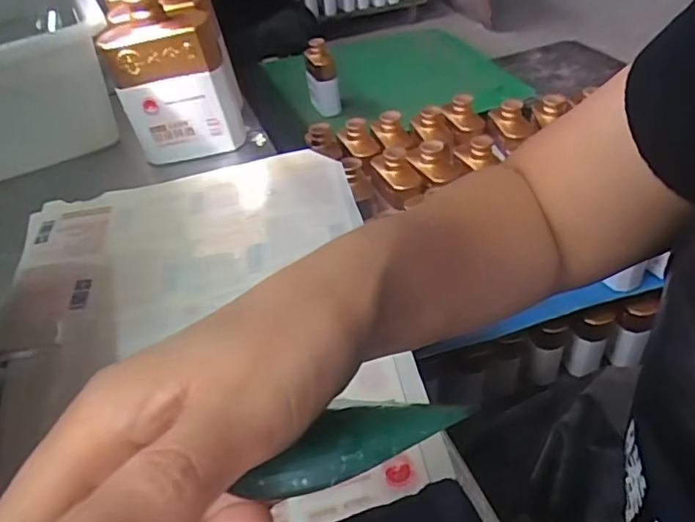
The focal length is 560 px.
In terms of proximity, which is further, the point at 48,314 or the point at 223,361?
the point at 48,314

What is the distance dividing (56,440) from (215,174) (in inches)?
18.41

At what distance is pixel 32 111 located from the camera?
24.61 inches

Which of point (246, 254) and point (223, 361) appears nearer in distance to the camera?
point (223, 361)

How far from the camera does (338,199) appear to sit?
53.7 centimetres

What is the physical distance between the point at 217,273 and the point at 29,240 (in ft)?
0.677

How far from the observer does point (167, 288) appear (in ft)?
1.546

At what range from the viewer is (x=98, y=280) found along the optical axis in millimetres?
487

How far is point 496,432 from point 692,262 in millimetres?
259

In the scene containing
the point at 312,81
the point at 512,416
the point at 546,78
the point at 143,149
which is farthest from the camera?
the point at 546,78

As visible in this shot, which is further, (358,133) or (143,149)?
(358,133)

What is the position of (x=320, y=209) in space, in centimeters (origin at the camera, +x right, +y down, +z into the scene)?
(-2.5, -4.9, 52.6)

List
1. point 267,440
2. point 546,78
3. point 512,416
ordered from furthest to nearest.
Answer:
point 546,78, point 512,416, point 267,440

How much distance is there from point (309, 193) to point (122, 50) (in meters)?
0.229

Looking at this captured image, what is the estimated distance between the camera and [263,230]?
511mm

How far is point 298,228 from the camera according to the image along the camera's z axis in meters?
0.510

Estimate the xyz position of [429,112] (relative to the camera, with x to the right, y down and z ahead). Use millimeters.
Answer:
(149, -268, 1009)

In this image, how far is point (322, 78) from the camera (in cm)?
139.5

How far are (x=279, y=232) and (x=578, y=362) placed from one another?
65.6cm

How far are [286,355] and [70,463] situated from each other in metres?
0.061

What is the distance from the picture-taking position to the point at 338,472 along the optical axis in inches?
5.52

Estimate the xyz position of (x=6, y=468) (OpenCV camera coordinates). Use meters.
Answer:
(-0.208, 0.127, 0.341)

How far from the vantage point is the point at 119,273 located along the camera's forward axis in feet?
1.619
